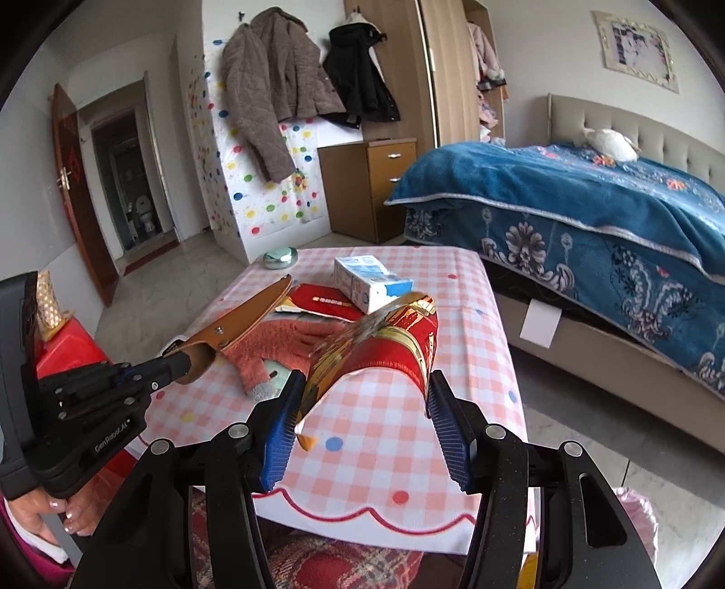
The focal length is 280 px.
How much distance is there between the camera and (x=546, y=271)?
1.563 feet

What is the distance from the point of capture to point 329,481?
0.615 ft

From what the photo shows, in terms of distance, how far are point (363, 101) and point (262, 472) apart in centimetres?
179.7

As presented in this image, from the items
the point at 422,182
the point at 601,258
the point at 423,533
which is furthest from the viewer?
the point at 422,182

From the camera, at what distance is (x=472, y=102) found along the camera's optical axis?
4.750 ft

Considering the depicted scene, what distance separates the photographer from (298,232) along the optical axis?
65.39 inches

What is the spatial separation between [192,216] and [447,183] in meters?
2.96

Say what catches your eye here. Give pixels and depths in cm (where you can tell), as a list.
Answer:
- checked table [408, 407]: 23.9 cm
- red-and-gold snack bag [385, 344]

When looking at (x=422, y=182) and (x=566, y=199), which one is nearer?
(x=566, y=199)

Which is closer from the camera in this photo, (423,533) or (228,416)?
(423,533)

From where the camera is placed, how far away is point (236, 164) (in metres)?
1.24

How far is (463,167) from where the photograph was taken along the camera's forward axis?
0.48m

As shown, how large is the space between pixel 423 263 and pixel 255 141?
1160 millimetres

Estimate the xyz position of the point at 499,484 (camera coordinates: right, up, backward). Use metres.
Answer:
(0.032, -0.043, -0.053)

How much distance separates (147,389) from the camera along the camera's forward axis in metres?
0.13

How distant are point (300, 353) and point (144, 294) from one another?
2.01m

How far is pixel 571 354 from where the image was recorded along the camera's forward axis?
51.9cm

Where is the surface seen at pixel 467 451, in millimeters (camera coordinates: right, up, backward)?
(30, -42, -70)
